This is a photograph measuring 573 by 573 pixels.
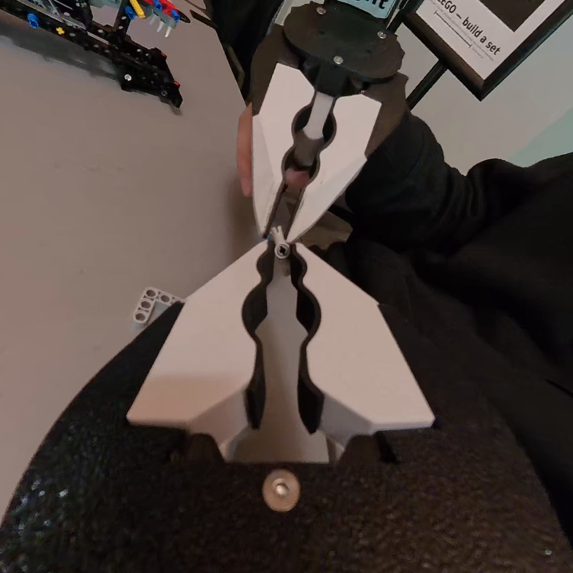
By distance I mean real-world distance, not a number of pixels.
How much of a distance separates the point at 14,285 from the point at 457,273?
0.334 meters

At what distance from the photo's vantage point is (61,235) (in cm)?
16.7

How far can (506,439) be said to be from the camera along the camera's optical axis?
62 mm

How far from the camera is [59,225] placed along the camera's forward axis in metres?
0.170

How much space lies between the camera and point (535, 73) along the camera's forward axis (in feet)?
6.973

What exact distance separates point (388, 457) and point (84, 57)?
1.197ft

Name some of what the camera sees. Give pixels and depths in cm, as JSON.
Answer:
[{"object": "small grey connector", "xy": [281, 250], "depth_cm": 14.2}]

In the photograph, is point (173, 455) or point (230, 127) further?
point (230, 127)

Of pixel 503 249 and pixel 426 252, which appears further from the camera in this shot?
pixel 426 252

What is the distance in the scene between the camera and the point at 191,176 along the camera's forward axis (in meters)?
0.255

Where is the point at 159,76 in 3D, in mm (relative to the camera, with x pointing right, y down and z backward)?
(-116, -192, -275)

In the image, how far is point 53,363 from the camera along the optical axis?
0.442 ft

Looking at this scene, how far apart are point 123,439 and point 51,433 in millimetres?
16

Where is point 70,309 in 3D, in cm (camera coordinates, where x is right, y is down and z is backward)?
(-10.6, 1.1, -15.0)

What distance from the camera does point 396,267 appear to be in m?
0.324

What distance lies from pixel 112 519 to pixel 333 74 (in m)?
0.214

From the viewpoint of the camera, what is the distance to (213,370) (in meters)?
0.076

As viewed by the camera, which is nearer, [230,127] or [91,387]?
[91,387]
